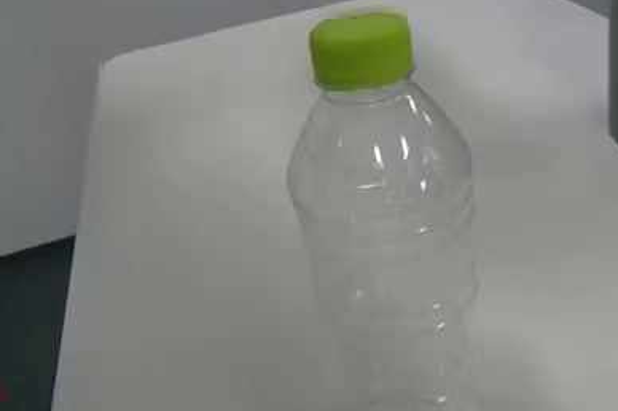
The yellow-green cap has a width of 29 millimetres.
